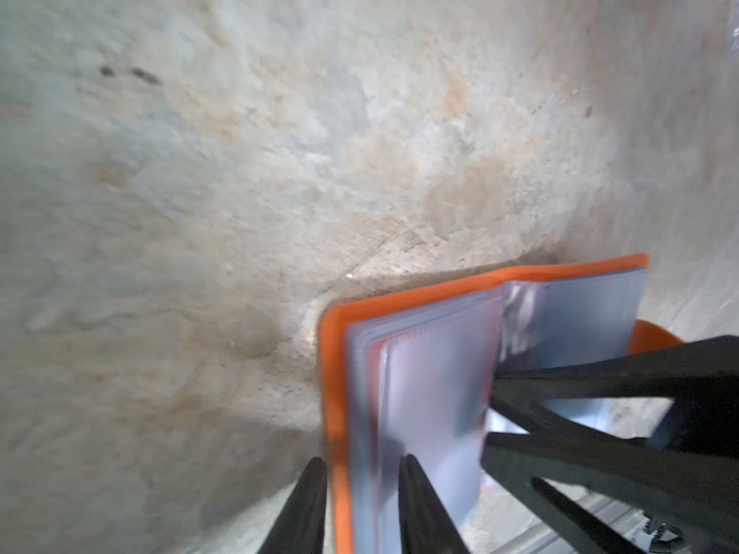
pixel <658, 81> distance to camera (centimetres) = 14.4
camera range to pixel <87, 460> (centimetres) = 6.6
pixel <263, 75> observed depth (centimetres) = 6.9
depth of pixel <85, 516> (centimetres) = 6.8
distant one of pixel <425, 486>, pixel <695, 61> = pixel <695, 61>
